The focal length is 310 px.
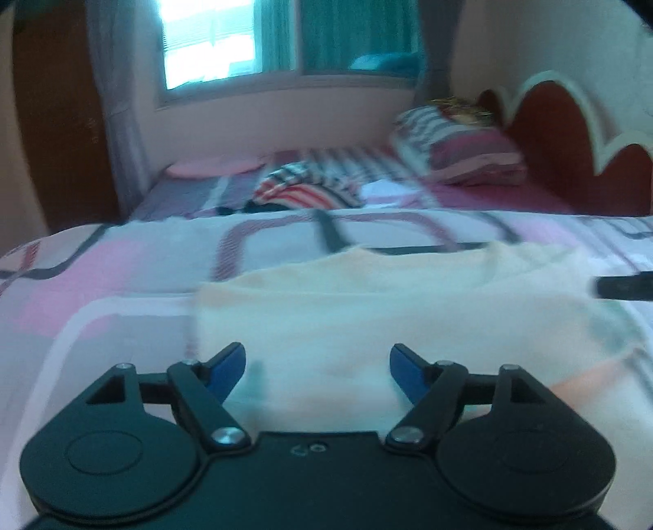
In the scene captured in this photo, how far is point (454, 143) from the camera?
1121mm

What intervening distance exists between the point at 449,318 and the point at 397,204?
782mm

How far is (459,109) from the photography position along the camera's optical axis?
1.209 m

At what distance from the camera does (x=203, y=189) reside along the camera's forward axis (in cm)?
122.8

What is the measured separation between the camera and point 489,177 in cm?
113.0

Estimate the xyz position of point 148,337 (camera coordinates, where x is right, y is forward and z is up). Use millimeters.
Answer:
(-131, 204, -47)

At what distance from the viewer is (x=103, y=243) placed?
1.046 ft

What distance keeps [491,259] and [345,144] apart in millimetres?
1628

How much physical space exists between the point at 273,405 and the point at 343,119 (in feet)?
5.816

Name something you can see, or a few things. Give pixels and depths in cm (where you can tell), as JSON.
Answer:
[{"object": "dark wooden door", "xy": [61, 122]}, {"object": "cream garment", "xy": [367, 306], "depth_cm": 22.8}, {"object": "red scalloped headboard", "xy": [571, 143]}, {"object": "patterned bedcover", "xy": [102, 265], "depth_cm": 28.0}, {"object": "window", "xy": [212, 49]}]

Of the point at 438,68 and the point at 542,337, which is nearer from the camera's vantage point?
the point at 542,337

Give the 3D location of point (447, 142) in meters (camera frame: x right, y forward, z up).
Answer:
(0.557, 1.136, 0.582)

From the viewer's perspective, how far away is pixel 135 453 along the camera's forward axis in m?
0.047

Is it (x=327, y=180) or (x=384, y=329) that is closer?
(x=384, y=329)

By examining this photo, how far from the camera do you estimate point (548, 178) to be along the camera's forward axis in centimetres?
110.2

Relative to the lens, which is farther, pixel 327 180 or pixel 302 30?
pixel 302 30

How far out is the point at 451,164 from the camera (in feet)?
3.744

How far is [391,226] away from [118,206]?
1.895m
